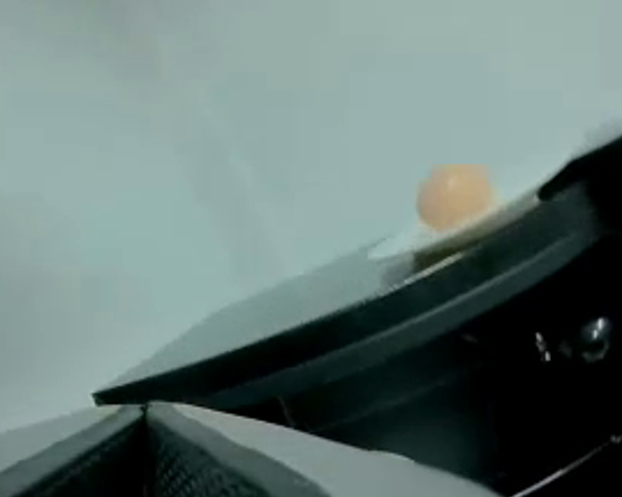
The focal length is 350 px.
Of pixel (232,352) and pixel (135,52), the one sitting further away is pixel (135,52).
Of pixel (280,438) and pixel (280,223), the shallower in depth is pixel (280,438).
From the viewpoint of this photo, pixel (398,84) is 78 centimeters away.
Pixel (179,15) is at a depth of 90 centimeters.
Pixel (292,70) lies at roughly 84 centimeters from the camera.
